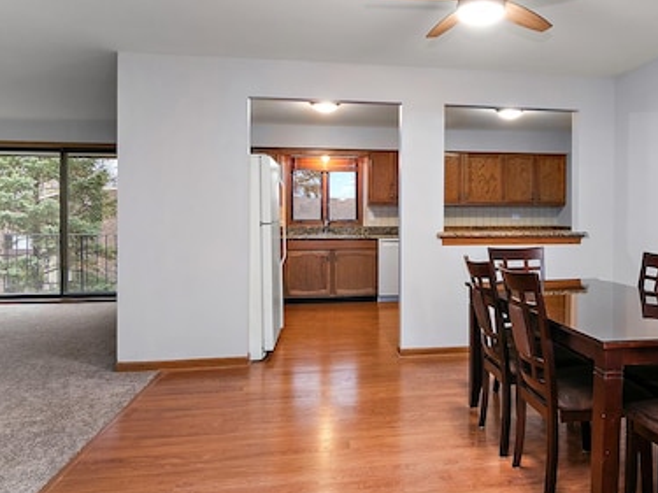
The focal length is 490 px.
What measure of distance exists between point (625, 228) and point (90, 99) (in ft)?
18.3

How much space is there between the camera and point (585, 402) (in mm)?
1866

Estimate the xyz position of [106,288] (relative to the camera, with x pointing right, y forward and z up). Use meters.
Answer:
(-2.98, 7.48, -0.55)

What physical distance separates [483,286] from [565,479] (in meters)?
0.96

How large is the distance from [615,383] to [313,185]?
19.0 ft

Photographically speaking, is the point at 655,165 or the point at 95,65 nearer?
the point at 655,165

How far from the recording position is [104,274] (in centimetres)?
746

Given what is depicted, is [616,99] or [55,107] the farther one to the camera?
[55,107]

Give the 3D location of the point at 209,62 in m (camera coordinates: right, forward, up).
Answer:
(-0.89, 3.97, 1.44)

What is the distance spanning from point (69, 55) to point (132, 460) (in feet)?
10.2

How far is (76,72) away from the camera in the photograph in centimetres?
468

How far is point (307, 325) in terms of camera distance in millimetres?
5473

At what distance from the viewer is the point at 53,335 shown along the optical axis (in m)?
5.41

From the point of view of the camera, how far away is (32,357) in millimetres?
4669

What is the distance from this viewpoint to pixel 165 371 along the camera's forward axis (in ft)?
13.4

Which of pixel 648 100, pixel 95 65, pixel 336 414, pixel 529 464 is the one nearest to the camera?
pixel 529 464

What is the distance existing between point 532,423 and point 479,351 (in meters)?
0.50

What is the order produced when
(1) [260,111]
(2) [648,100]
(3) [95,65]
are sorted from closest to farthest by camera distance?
(2) [648,100], (3) [95,65], (1) [260,111]

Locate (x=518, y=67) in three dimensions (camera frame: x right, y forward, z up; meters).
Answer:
(1.59, 3.84, 1.50)

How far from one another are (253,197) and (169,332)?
121cm

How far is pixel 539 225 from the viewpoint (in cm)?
685

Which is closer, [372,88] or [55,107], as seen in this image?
[372,88]

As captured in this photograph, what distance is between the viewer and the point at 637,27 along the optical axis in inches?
112
